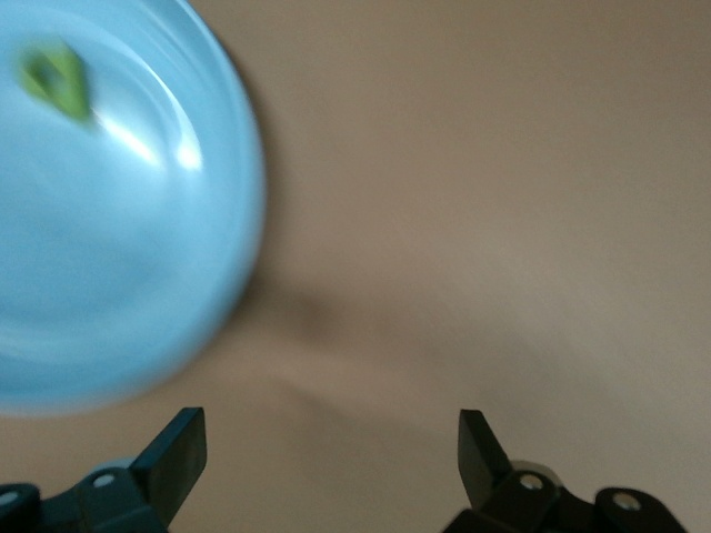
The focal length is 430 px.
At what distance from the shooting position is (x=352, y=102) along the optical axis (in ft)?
0.671

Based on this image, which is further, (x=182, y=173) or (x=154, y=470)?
(x=182, y=173)

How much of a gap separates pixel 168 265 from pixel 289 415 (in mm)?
95

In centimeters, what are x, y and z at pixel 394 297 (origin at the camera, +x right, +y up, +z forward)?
(1.8, -1.3, 21.7)

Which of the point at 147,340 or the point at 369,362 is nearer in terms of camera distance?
the point at 147,340

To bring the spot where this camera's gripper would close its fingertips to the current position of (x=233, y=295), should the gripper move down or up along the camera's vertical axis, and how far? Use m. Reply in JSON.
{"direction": "up", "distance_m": 0.050}

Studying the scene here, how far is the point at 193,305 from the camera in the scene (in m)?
0.195

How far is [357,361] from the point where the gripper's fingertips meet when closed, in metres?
0.058

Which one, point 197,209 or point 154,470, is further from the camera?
point 197,209

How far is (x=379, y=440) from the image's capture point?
22.5 centimetres

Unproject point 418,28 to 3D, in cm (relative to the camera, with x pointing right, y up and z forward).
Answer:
(2.8, 11.6, 20.3)

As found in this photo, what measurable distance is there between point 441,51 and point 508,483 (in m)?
0.187

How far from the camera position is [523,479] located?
4.16 inches

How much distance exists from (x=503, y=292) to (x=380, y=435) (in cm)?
9.9

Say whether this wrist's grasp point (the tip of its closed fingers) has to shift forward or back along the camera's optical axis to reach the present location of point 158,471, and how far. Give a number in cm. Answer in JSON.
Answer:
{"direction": "back", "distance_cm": 4.8}

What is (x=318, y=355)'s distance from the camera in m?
0.217

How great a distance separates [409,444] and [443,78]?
0.613 ft

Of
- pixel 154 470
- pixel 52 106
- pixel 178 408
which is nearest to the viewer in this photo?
pixel 154 470

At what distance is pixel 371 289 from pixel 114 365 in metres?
0.123

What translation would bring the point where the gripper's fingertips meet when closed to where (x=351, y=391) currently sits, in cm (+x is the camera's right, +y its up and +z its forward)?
(0.7, 0.1, 5.7)

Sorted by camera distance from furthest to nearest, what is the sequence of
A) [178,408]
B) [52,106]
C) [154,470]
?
[178,408] > [52,106] > [154,470]

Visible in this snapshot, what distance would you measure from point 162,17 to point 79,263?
11.5 cm

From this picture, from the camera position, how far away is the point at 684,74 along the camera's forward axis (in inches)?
8.57

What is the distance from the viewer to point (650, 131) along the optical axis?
22.0 centimetres

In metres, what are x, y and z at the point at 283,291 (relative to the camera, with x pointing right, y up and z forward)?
(-0.037, -0.010, 0.211)

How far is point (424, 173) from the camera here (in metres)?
0.211

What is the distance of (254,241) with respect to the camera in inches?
8.10
